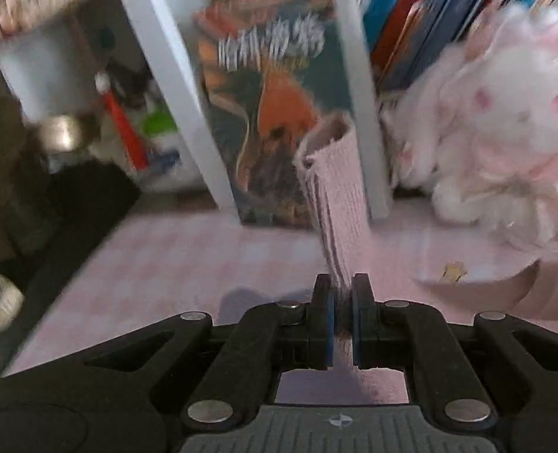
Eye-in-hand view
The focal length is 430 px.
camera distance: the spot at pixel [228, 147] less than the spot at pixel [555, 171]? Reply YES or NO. NO
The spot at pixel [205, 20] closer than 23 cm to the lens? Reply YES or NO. NO
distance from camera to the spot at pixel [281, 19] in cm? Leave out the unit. 33.5
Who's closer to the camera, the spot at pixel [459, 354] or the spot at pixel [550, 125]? spot at pixel [459, 354]
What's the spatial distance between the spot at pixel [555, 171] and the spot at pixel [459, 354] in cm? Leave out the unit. 26.1
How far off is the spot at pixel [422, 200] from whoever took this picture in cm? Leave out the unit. 39.8
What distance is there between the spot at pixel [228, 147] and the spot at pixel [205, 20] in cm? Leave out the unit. 13.1
